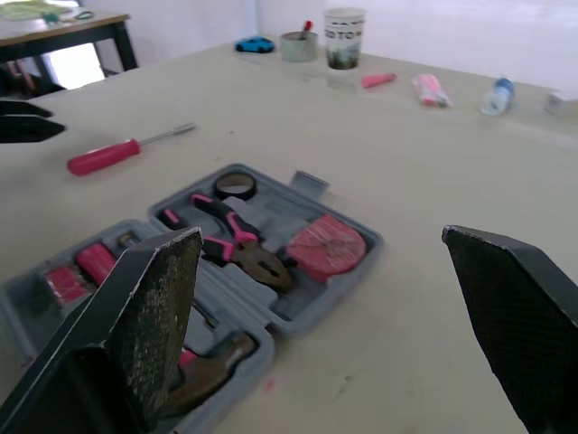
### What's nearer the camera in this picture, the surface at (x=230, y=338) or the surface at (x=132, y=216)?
the surface at (x=230, y=338)

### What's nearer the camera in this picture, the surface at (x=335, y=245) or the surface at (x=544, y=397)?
the surface at (x=544, y=397)

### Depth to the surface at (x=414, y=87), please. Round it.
approximately 60 centimeters

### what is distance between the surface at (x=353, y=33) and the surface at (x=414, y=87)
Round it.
approximately 14 centimeters

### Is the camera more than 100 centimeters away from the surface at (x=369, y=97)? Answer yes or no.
no

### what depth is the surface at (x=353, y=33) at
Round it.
approximately 56 centimeters

